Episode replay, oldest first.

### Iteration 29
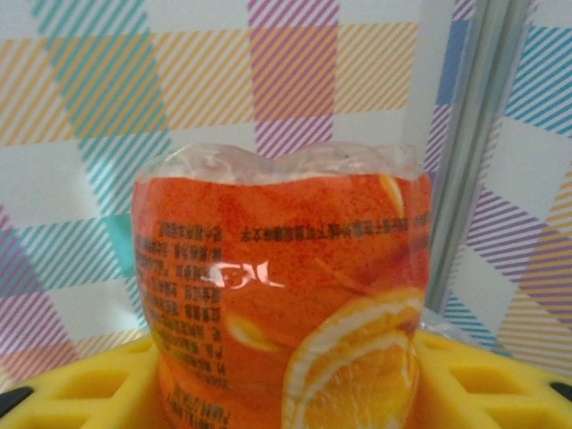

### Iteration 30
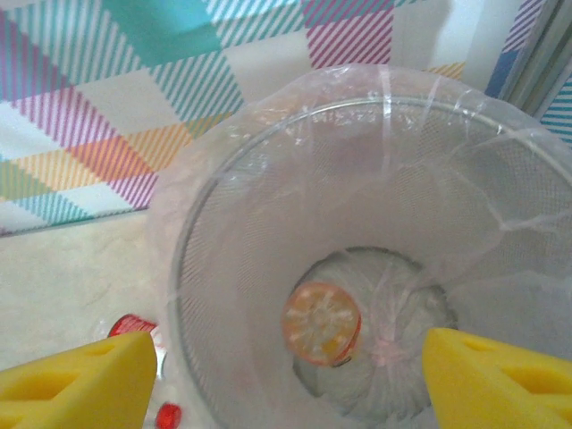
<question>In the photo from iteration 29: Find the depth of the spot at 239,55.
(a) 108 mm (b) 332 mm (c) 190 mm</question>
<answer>(b)</answer>
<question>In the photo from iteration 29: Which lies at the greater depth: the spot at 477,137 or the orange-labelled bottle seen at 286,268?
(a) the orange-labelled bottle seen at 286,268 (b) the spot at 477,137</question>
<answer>(b)</answer>
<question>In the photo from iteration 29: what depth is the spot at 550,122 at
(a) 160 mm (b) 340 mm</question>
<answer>(b)</answer>
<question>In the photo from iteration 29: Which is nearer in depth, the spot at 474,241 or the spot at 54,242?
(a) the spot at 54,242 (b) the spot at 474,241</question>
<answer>(a)</answer>
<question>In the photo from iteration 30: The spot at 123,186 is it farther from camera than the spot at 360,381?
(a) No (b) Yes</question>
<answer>(b)</answer>
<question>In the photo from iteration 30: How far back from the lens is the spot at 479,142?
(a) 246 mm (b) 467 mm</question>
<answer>(a)</answer>
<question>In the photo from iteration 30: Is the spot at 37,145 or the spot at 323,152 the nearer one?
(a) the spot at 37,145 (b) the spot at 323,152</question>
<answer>(b)</answer>
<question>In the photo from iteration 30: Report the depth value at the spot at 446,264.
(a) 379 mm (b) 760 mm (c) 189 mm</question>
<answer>(a)</answer>
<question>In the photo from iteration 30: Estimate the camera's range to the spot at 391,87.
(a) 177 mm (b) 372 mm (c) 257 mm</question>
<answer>(c)</answer>
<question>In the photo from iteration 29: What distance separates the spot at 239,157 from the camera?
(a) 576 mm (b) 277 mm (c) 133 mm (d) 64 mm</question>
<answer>(d)</answer>
